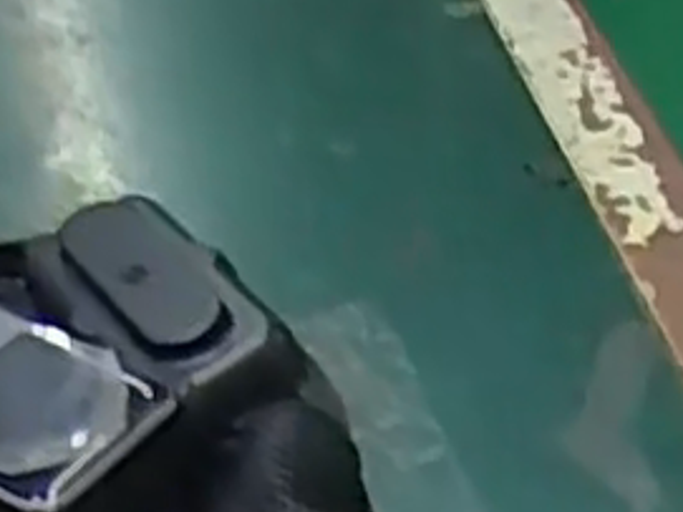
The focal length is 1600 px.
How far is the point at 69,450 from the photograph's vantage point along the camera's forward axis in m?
0.405

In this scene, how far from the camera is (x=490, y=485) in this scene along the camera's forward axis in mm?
469

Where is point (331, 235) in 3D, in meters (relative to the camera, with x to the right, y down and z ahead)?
(-0.003, -0.007, 0.546)

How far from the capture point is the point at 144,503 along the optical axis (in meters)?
0.417

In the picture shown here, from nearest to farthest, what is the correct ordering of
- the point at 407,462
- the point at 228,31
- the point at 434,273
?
the point at 407,462
the point at 434,273
the point at 228,31

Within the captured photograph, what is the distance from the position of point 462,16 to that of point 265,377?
9.15 inches

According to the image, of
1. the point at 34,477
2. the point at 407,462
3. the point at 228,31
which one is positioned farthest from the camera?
the point at 228,31

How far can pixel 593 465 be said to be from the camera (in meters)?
0.468

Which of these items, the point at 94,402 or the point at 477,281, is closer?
the point at 94,402

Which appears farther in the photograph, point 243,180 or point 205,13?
point 205,13

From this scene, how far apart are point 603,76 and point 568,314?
0.418 ft

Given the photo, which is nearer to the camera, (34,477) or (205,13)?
(34,477)

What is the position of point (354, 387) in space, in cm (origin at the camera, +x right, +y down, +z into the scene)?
(0.4, 4.1, 50.0)

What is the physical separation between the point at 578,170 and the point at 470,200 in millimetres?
45

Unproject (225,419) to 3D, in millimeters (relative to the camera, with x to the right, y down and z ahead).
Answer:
(-32, 45, 440)

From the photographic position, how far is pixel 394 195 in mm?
559

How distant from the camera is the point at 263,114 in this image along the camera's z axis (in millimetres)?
605

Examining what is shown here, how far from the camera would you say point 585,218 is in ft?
1.798

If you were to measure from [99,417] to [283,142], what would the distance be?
0.195 meters

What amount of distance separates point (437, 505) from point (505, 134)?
0.518 ft

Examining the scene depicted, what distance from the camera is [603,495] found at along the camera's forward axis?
461 mm

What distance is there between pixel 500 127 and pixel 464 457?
14.5 centimetres

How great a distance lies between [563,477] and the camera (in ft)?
1.530
